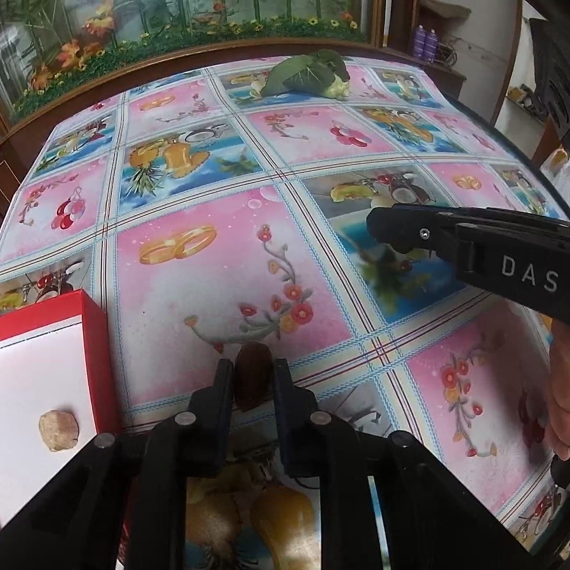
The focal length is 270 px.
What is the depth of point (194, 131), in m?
0.25
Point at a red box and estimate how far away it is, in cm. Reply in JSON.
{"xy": [91, 351], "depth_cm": 11.2}
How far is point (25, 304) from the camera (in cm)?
15.7
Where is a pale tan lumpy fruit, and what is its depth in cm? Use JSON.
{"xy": [58, 430], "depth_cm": 9.7}
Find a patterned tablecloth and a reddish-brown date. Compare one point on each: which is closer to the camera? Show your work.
Patterned tablecloth: pixel (212, 272), depth ≈ 16.0 cm
Reddish-brown date: pixel (254, 377), depth ≈ 11.6 cm
Comparison: 11.6 < 16.0
Answer: reddish-brown date
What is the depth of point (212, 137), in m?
0.24
